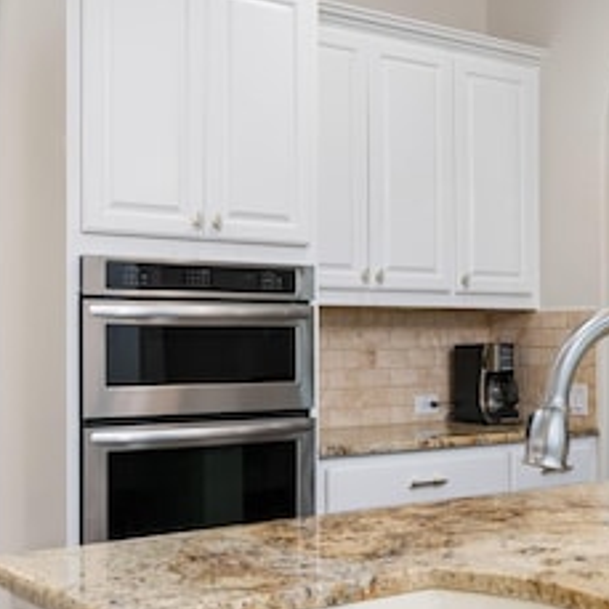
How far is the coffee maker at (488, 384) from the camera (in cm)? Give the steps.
Edges: (485, 342), (485, 426)
Real size ≈ 33.5 cm
Apparent size = 426 − 342 = 84 px
Focal length ≈ 1080 px
Depth = focal length × real size / apparent size = 1080 × 33.5 / 84 = 430.7 cm
